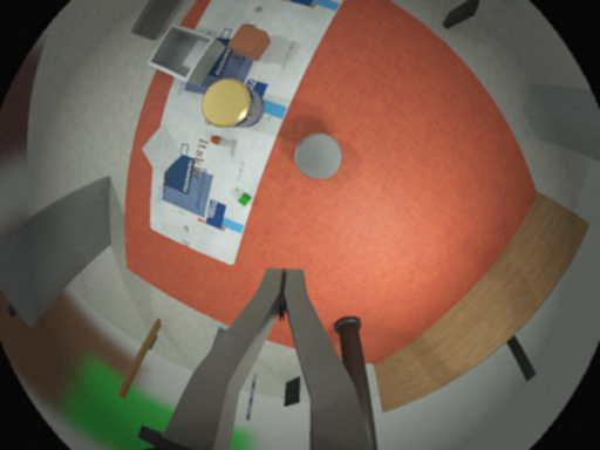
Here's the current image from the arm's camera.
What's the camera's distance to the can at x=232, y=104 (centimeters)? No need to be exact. That's 23 cm.
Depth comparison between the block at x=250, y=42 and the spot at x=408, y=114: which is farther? The spot at x=408, y=114 sits farther back.
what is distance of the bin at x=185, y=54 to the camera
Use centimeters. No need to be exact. I'd estimate 25 cm.
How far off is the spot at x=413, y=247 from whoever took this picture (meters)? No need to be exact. It's 0.45 m away.
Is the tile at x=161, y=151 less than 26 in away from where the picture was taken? Yep.
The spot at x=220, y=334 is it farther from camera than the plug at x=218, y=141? Yep.
